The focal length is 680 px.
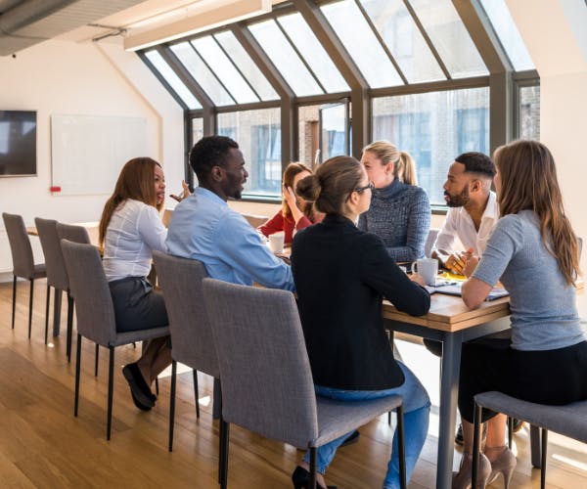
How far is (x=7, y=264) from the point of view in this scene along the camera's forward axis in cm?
770

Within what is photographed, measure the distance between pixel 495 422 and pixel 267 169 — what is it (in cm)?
634

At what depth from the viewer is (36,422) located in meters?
3.34

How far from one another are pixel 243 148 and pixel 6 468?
21.2ft

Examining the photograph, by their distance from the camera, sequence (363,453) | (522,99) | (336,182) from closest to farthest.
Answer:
1. (336,182)
2. (363,453)
3. (522,99)

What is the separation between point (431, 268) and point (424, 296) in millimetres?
443

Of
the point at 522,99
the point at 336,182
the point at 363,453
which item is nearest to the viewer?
the point at 336,182

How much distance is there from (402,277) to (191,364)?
1038 millimetres

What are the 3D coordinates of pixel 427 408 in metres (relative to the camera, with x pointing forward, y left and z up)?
(2.44, -0.48, -0.59)

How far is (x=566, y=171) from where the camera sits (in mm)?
5055

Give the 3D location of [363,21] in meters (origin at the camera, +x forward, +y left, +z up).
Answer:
(6.47, -0.67, 2.14)

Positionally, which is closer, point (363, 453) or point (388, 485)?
point (388, 485)

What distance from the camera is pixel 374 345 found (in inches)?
86.3

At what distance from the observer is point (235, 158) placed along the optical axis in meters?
2.83

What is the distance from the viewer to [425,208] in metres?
3.56

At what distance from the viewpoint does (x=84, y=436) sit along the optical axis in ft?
10.4

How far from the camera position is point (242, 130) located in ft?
28.9

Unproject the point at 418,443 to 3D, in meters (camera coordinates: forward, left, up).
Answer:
(2.45, -0.45, -0.72)

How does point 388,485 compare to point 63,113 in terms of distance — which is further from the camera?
point 63,113

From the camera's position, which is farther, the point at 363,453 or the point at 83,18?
the point at 83,18

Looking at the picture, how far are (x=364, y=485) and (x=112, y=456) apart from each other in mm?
1106

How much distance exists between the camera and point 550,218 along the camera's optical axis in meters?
2.22

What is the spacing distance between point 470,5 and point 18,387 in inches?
171
